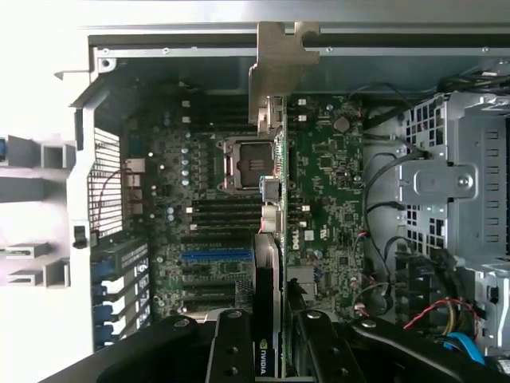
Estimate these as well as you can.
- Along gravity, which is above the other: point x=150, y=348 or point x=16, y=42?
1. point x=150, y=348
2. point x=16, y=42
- 1
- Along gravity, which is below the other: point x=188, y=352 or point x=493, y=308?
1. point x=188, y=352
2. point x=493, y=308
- 2
